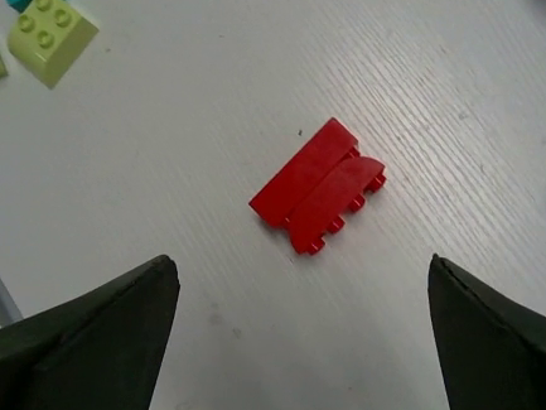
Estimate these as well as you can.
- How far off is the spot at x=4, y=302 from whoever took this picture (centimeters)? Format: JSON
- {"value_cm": 31.9}
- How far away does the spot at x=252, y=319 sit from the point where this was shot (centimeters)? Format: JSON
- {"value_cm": 28.7}
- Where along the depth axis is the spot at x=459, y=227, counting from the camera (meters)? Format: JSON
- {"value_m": 0.268}
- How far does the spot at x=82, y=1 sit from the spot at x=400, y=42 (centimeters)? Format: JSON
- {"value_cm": 20.0}
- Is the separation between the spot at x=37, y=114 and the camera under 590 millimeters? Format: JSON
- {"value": true}
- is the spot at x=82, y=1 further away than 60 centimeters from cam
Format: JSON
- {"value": false}
